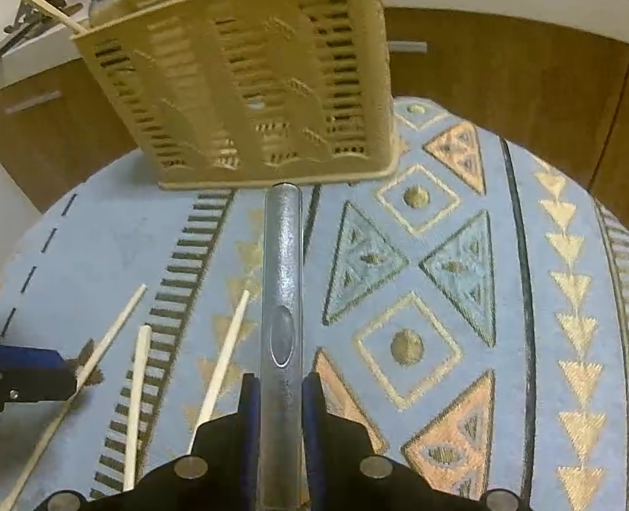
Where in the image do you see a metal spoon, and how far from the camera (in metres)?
(282, 284), 0.139 metres

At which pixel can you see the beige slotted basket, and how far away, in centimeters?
(244,70), 21.1 centimeters

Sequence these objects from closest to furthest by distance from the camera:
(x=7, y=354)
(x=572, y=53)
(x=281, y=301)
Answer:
(x=281, y=301)
(x=7, y=354)
(x=572, y=53)

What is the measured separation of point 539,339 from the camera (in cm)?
18.7

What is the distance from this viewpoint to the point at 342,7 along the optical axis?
0.573 ft

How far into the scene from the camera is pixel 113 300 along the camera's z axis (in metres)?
0.252

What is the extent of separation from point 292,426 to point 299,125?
179 mm

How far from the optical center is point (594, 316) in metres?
0.186

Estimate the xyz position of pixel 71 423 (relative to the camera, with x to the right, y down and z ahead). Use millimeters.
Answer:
(-147, 100, 203)

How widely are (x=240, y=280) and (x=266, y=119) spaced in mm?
99

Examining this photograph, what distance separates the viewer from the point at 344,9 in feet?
0.578

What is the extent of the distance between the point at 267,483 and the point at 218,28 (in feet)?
0.686

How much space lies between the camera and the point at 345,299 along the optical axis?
0.727 feet

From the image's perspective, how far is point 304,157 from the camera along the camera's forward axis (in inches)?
10.37

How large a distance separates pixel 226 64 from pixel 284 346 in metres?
0.161

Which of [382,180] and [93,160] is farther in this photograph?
[93,160]

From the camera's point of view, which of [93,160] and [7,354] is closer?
[7,354]

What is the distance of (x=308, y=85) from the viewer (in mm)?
217

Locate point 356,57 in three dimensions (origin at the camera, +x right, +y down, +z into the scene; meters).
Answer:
(0.024, -0.105, 0.200)
